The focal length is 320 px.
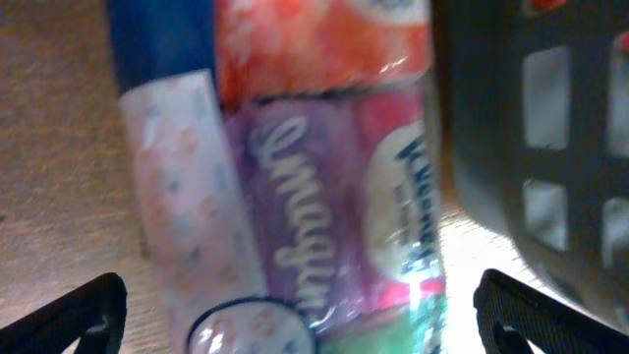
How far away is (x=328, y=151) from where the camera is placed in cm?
6.2

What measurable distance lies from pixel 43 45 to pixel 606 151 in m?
0.153

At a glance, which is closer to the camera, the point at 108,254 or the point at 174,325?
the point at 174,325

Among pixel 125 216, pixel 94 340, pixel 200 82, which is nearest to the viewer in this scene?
pixel 200 82

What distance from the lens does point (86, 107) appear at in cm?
10.0

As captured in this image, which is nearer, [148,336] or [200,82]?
[200,82]

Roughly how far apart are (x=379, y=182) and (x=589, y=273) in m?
0.064

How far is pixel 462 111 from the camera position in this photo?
12.8 cm

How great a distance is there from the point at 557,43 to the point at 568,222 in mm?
46

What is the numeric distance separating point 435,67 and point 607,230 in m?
0.084

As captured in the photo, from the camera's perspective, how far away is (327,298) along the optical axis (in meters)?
0.067

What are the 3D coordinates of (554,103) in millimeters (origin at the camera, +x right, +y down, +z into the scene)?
(63, -19, 82)

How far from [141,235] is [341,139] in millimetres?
86

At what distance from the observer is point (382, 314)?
0.072 metres

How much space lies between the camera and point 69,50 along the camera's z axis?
97 millimetres

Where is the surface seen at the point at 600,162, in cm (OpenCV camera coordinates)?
(6.6, -0.4, 7.3)

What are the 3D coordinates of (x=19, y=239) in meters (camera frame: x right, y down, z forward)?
(-0.094, 0.020, 0.100)

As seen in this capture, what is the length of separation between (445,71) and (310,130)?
9.8 cm

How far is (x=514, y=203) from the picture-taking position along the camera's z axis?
0.100 meters

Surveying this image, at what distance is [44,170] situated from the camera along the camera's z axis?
100mm

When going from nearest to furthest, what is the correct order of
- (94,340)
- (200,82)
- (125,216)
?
(200,82) → (94,340) → (125,216)

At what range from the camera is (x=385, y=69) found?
0.206ft

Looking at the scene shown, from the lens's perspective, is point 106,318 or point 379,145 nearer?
point 379,145
